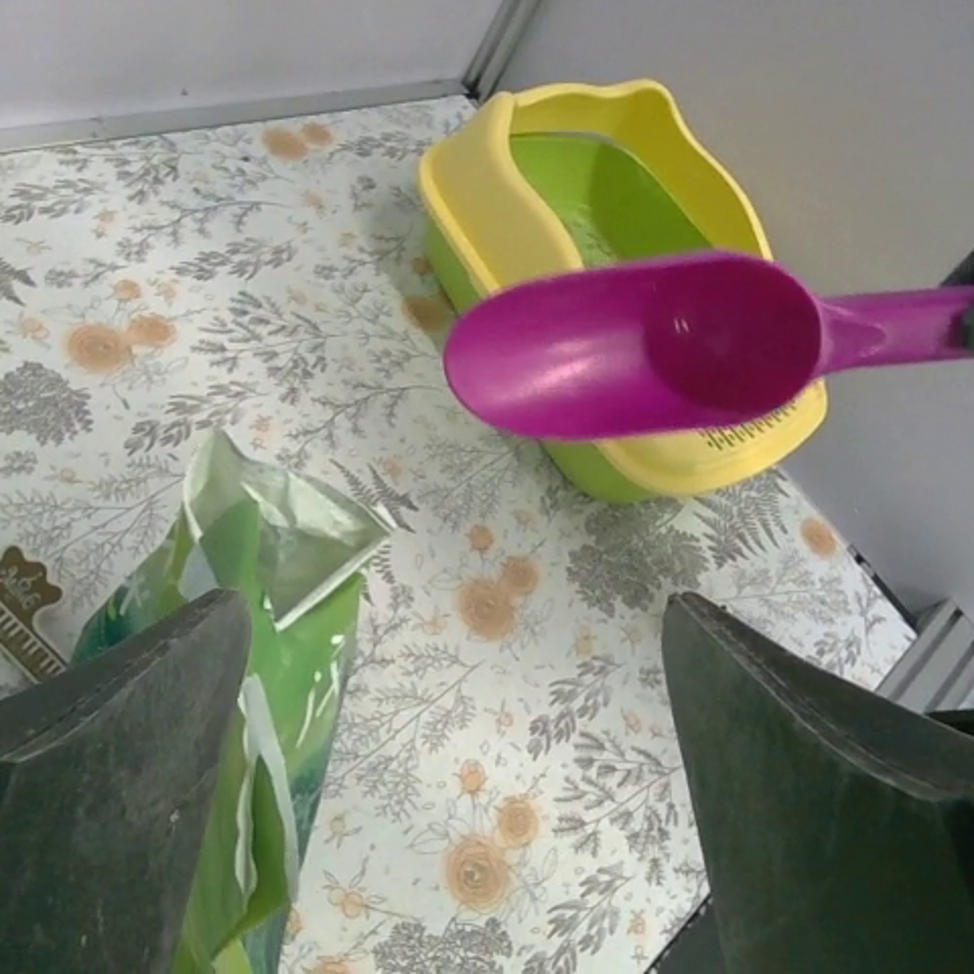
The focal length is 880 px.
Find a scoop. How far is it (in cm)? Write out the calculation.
Position in the image: (670, 343)
Edges: (445, 367), (965, 311)
Apparent size = √((965 - 445)² + (367 - 311)²) = 523 px
Real size ≈ 16.7 cm
Depth = focal length × real size / apparent size = 880 × 16.7 / 523 = 28.1 cm
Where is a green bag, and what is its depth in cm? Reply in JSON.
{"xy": [295, 552], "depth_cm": 31.9}
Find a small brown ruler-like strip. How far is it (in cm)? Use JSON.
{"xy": [1, 593], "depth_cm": 46.6}
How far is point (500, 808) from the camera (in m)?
0.535
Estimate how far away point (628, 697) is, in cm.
61.9
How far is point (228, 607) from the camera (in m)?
0.139
